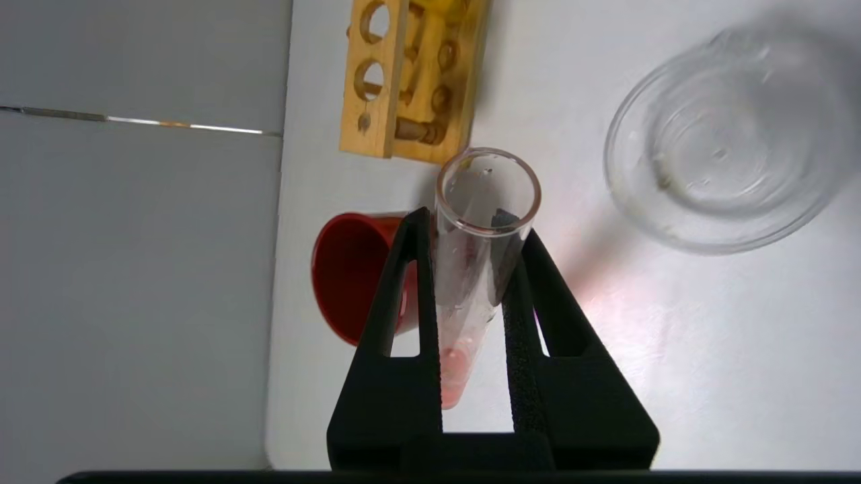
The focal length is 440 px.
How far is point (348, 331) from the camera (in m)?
0.28
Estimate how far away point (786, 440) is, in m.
0.21
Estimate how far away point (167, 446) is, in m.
0.44
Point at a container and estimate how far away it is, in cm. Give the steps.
Location: (724, 144)
Opposite edges: (688, 48), (789, 234)
Apparent size = √((789 − 688)² + (234 − 48)²) = 212 px
Physical size ≈ 10.4 cm
Depth = focal length × physical size ÷ apparent size = 440 × 10.4 ÷ 212 = 21.6 cm
